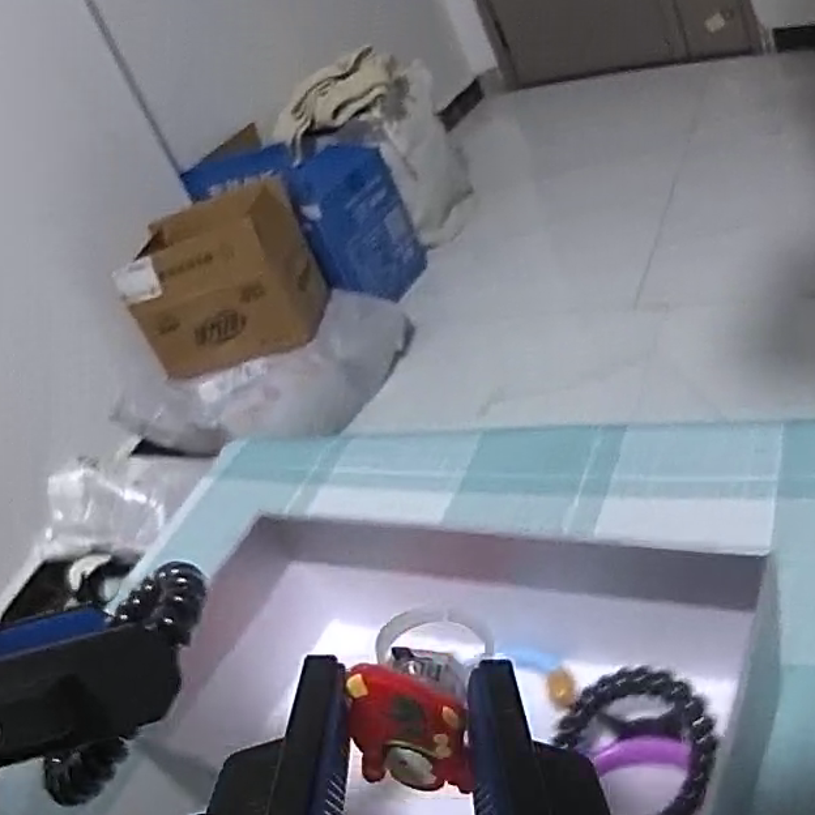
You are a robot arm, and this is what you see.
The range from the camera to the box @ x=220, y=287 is 116.2 centimetres.
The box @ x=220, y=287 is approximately 29.2 centimetres in width.
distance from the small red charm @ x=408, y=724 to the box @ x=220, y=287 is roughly 112.9 centimetres
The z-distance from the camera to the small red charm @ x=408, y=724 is 11.6 centimetres.
